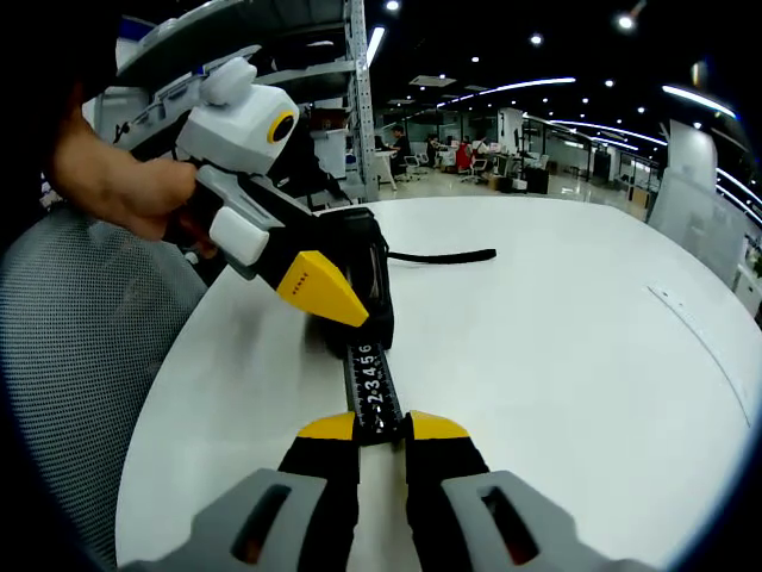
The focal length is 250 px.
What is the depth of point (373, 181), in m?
0.916
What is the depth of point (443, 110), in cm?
493.0
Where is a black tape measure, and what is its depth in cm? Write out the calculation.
Pixel: (372, 396)
Edges: (347, 398), (393, 388)
Span in pixels = √((393 − 347)² + (398 − 388)²) = 47 px
Real span ≈ 2.6 cm
Distance = focal length × real span / span in pixels = 250 × 2.6 / 47 = 13.8 cm
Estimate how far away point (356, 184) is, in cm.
101.7
